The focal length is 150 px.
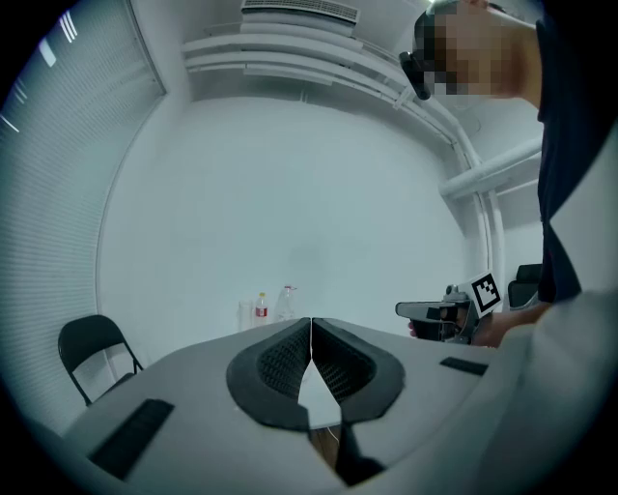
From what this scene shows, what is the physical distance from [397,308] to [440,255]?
1.486 m

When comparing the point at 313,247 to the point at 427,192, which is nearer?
the point at 313,247

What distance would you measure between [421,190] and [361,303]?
127.9 centimetres

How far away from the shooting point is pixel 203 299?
0.698m

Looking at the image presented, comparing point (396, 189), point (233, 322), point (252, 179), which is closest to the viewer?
point (233, 322)

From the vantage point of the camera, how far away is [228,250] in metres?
0.770

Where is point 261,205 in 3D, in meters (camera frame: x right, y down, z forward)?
(-0.298, -0.256, 0.849)

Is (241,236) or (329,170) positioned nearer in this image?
(241,236)

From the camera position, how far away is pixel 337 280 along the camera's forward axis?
887 mm

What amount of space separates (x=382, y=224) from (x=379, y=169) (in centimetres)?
51.8

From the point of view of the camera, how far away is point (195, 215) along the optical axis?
750 millimetres

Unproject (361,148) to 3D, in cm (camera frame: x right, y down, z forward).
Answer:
(46.2, -88.3, 111.4)

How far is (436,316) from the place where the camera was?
17.9 centimetres

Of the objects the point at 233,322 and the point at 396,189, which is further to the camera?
the point at 396,189

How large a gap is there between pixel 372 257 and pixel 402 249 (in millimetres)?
310

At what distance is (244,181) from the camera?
848mm

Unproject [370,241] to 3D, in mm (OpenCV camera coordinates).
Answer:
(427, -43, 984)

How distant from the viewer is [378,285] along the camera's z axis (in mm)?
949

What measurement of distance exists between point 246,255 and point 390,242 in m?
1.005

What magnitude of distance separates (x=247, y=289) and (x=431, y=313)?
2.646 feet

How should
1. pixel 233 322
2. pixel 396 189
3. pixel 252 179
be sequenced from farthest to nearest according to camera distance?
pixel 396 189
pixel 252 179
pixel 233 322

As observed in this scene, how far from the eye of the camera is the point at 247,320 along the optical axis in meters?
0.712

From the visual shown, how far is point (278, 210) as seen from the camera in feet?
2.852
